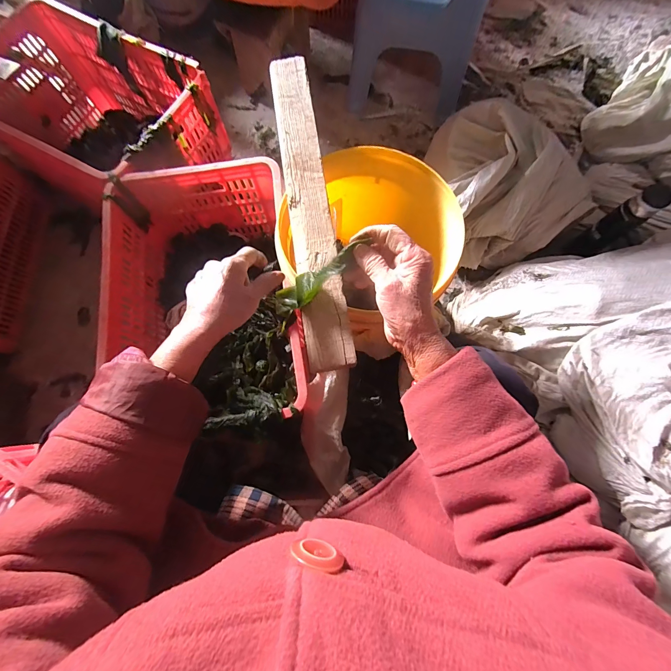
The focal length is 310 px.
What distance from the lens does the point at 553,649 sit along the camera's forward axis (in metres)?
0.137

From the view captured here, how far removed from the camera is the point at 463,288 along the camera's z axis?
0.879 metres

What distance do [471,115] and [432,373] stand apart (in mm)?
871

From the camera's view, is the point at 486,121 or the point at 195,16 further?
the point at 195,16

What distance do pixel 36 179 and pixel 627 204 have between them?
61.22 inches

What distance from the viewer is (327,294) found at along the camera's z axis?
41.6 cm

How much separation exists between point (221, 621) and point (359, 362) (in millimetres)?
445

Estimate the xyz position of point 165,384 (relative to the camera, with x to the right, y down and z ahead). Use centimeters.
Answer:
(-15.6, 4.5, 27.9)

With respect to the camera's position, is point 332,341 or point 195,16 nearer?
point 332,341

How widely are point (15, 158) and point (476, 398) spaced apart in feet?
4.143

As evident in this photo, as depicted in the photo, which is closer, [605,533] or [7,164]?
[605,533]

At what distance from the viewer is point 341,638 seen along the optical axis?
12.4 centimetres

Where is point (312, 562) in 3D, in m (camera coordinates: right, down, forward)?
(-0.012, 0.118, 0.159)

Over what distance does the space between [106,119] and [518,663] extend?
153.6cm

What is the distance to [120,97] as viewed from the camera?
957 millimetres

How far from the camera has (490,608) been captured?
6.19 inches

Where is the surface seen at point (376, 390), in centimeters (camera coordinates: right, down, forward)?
(7.6, 10.3, 56.9)

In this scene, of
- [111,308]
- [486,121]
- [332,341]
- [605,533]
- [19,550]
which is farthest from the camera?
[486,121]

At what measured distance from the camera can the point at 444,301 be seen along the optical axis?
875 millimetres

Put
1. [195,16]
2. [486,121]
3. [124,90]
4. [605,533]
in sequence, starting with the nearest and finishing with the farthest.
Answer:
[605,533], [486,121], [124,90], [195,16]

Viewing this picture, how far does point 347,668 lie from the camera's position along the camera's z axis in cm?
11.6

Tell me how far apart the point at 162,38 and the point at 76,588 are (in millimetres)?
1635

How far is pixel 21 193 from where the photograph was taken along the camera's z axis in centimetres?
86.2
